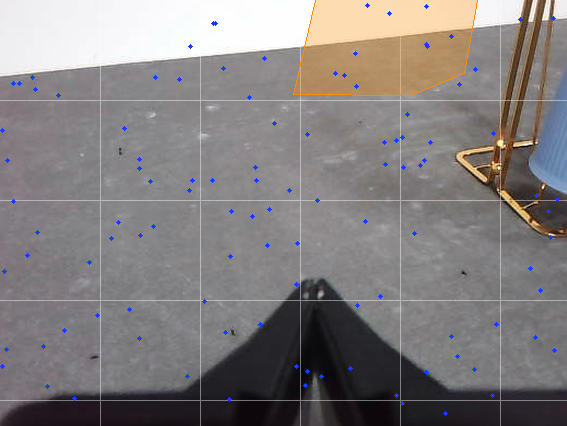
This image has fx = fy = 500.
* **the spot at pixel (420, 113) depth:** 50.0 cm
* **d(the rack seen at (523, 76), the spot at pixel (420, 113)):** 17.4 cm
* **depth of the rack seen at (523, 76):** 32.8 cm
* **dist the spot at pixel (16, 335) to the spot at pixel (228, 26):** 52.1 cm
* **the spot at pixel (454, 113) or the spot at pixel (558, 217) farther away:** the spot at pixel (454, 113)
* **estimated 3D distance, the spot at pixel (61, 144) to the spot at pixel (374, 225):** 31.0 cm
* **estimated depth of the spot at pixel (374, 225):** 34.9 cm
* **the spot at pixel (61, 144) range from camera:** 47.9 cm
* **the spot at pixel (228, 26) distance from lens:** 68.6 cm
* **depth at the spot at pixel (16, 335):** 28.5 cm
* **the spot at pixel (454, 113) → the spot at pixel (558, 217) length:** 18.7 cm
